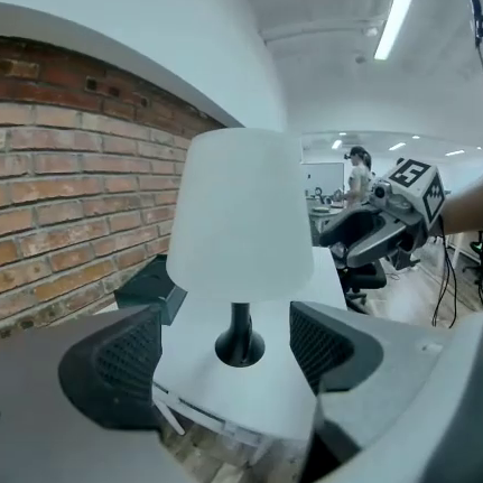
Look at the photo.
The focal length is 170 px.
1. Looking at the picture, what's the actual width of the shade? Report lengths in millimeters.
About 155 mm.
